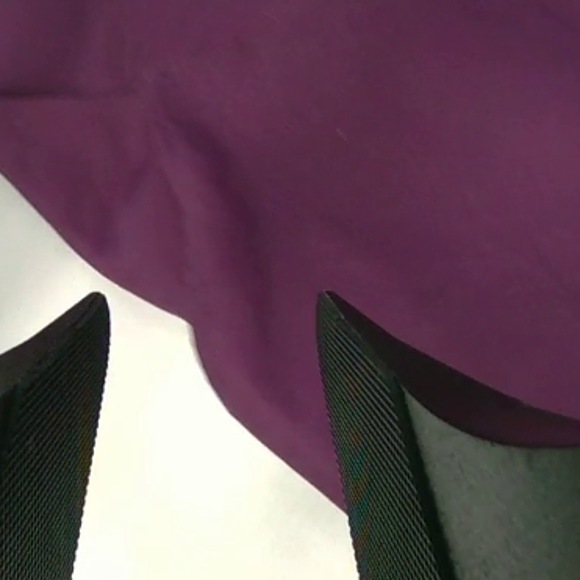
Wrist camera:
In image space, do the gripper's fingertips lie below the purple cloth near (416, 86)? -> Yes.
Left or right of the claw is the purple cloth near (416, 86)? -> From what I can see, right.
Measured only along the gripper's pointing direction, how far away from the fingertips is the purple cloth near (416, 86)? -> 7 in or so.
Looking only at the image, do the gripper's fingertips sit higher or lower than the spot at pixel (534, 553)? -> The gripper's fingertips are higher in the image.
